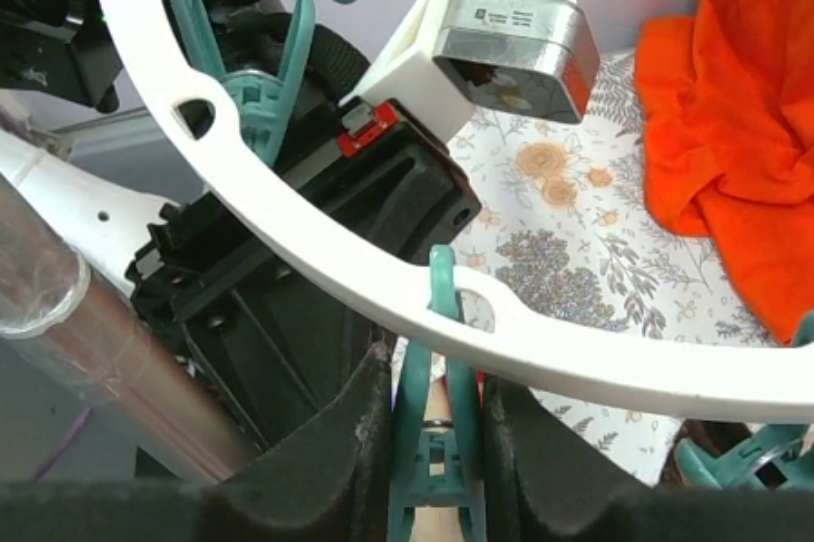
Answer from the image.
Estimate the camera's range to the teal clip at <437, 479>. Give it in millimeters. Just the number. 120
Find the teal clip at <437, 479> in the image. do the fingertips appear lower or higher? higher
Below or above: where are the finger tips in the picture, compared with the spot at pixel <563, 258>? below
